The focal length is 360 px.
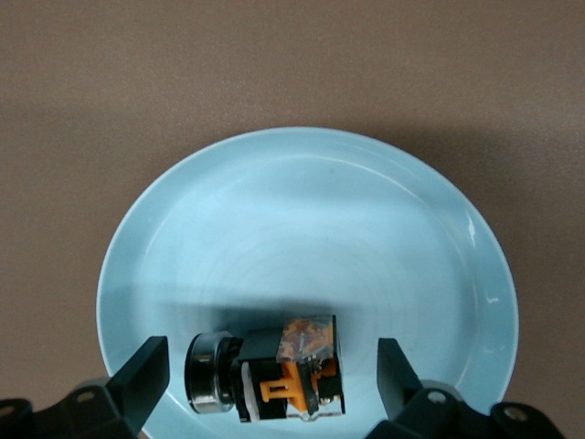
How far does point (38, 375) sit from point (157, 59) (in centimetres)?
18.0

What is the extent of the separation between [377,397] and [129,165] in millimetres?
166

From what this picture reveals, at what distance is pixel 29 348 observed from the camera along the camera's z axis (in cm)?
19.1

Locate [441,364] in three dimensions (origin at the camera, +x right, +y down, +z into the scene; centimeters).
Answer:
(7.0, 6.8, 16.9)

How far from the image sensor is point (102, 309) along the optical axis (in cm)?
16.0

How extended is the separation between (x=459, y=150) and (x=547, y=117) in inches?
1.47

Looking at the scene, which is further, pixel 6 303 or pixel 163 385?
pixel 6 303

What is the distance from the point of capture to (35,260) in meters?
0.178

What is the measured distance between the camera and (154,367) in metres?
0.137

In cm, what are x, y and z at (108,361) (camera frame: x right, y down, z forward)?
(-8.7, 6.5, 16.4)

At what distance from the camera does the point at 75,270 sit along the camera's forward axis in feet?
0.584

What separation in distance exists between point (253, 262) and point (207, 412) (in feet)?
0.222

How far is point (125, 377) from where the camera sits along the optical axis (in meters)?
0.117

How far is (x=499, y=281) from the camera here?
0.147 m

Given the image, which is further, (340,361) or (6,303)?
(6,303)

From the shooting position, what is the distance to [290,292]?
0.170 meters

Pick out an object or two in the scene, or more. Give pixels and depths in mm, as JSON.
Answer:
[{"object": "blue plate", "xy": [302, 220], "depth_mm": 160}, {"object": "orange switch", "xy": [288, 370], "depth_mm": 144}]
